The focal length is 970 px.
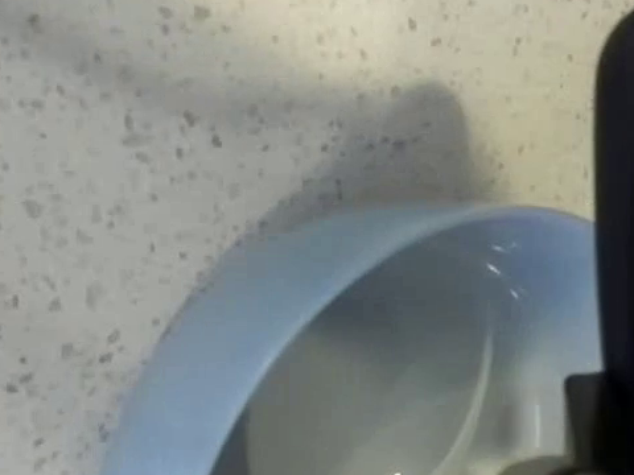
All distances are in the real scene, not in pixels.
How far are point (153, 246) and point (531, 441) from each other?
0.154m

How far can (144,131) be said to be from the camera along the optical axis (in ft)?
0.807

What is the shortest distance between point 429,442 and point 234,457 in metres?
0.075

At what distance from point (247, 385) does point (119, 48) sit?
9.1 centimetres

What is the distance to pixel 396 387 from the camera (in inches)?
11.85

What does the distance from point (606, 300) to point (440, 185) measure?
15.1 cm

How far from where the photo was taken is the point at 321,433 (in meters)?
0.288

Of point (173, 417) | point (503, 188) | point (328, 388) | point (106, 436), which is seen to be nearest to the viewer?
point (173, 417)

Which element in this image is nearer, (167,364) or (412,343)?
(167,364)

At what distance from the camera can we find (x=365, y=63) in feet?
0.920

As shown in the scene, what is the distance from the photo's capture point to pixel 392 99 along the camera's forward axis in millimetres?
288

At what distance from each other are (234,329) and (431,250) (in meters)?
0.088

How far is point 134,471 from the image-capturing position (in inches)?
8.55

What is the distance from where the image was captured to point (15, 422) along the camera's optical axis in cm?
23.7

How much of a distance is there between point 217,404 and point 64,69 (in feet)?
0.281

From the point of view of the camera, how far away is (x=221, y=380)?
0.203 metres

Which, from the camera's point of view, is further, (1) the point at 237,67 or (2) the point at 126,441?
(1) the point at 237,67

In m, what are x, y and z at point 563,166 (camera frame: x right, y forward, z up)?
(0.086, 0.334, 0.025)

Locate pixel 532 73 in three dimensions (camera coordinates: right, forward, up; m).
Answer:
(0.071, 0.319, 0.054)

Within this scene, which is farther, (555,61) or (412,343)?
(555,61)

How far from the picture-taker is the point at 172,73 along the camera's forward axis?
248 mm

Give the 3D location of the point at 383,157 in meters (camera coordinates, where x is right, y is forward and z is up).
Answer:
(0.020, 0.289, 0.023)

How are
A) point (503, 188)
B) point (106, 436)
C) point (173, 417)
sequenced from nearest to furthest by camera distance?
point (173, 417)
point (106, 436)
point (503, 188)
